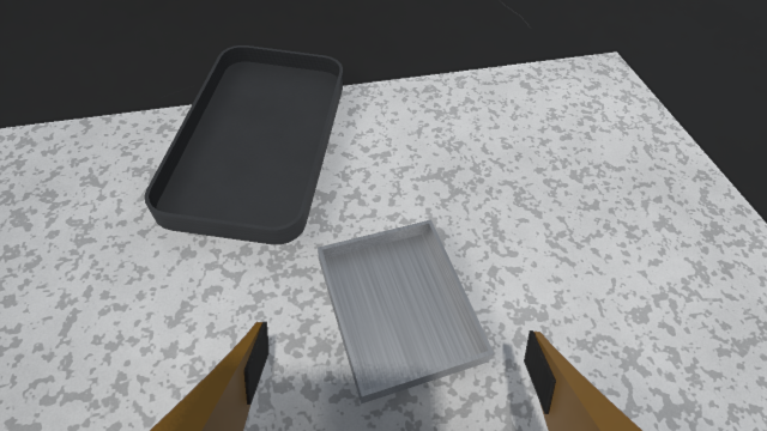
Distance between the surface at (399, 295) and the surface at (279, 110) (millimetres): 127
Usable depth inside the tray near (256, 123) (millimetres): 10
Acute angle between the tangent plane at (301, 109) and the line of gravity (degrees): 90
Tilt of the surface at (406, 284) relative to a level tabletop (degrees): 0
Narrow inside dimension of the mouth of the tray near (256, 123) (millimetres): 68
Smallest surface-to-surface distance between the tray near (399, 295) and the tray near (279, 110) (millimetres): 15
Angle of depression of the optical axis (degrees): 54
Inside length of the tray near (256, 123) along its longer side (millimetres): 120
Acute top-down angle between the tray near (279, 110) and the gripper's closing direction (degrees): 84
